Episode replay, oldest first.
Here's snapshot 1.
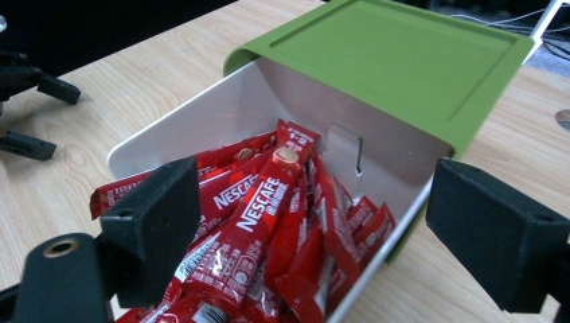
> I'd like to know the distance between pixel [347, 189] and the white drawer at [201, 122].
12 centimeters
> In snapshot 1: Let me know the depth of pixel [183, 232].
8 centimeters
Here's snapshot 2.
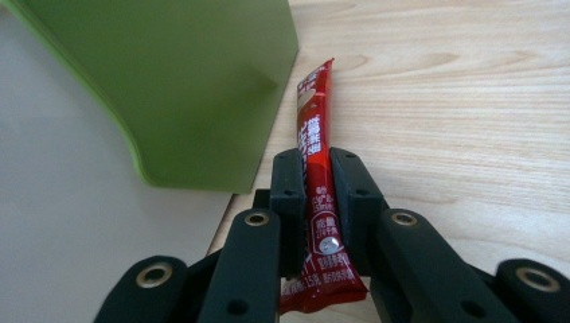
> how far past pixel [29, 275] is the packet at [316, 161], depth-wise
4 centimeters
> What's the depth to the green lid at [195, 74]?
10 centimeters
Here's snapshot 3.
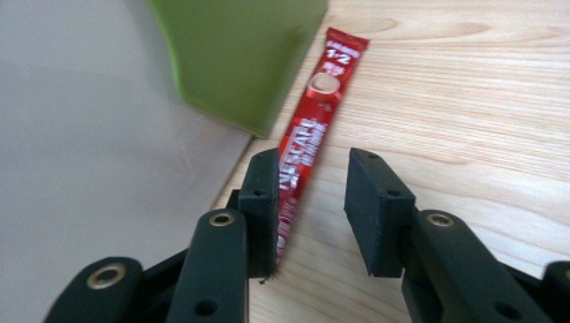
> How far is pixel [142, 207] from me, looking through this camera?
10 centimeters
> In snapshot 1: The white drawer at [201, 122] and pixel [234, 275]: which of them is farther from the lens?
The white drawer at [201, 122]
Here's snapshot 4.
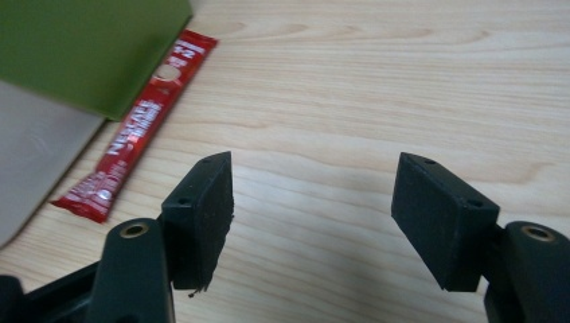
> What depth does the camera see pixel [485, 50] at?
17 centimeters
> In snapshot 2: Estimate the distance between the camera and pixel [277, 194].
8 centimeters
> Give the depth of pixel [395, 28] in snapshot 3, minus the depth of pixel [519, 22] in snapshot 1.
-145 centimeters
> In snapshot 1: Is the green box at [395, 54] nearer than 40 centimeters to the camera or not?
Yes
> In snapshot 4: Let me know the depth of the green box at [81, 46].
15 centimeters
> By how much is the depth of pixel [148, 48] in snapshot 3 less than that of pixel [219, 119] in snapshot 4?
9 centimeters
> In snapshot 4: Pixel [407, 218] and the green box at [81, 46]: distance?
18 centimeters
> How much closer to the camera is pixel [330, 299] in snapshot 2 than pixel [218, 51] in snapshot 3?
3 centimeters
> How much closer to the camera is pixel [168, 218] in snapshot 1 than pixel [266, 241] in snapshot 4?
6 centimeters
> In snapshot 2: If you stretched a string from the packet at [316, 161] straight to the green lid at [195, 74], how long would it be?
5 centimeters
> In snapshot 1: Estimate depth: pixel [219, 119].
20 centimeters
